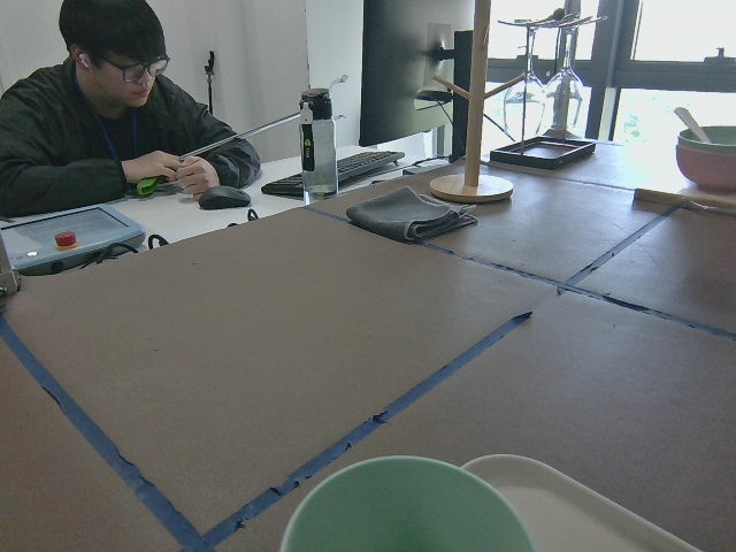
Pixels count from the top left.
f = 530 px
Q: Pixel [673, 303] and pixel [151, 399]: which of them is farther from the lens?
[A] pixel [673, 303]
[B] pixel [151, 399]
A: [A]
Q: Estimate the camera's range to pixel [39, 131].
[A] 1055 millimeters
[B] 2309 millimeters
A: [A]
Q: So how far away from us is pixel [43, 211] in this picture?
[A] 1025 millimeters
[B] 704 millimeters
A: [A]
